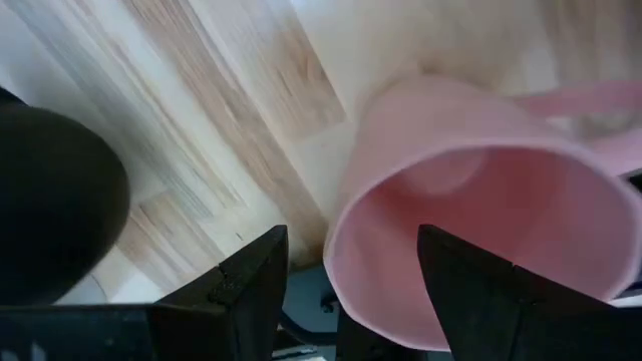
| forward fingertip travel left to the small glossy pink ceramic mug | 9.2 cm |
| end effector centering move for the handle | right by 14.4 cm, up by 4.1 cm |
| approach-axis distance from the jaw tips to the handle | 8.2 cm |
| the small glossy pink ceramic mug L/R of the jaws | right |
